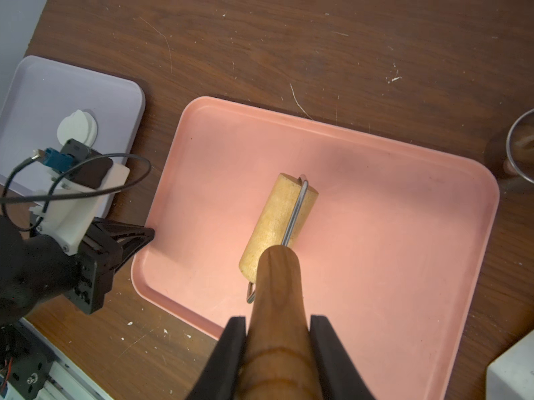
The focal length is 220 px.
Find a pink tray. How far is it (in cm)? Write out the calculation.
Location: (387, 242)
Opposite edges: (152, 203), (473, 293)
Apparent span = √((473 − 152)² + (293 − 203)²) = 333 px
True span ≈ 40.1 cm
Distance = focal length × true span / apparent span = 220 × 40.1 / 333 = 26.5 cm
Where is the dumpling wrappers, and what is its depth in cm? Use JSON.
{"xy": [77, 127], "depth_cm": 37.4}
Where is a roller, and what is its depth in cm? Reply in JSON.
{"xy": [278, 222], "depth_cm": 19.4}
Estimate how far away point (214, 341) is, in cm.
28.1
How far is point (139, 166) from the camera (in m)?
0.344
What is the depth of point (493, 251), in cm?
23.3
